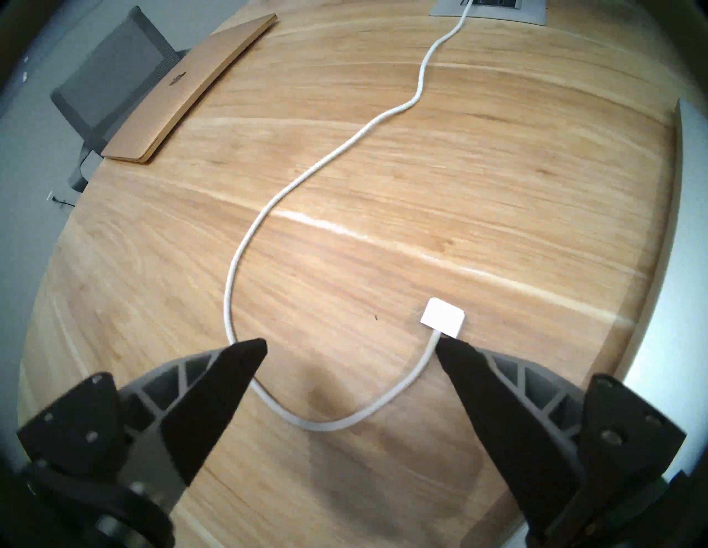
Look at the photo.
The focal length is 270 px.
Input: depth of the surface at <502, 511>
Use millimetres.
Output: 89
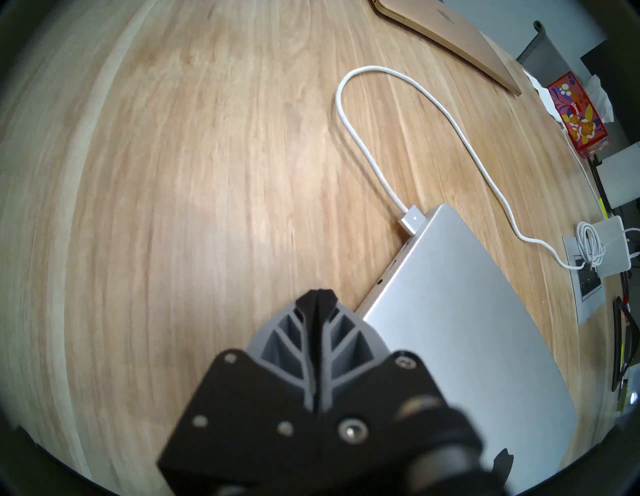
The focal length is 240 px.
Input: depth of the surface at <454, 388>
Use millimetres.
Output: 115
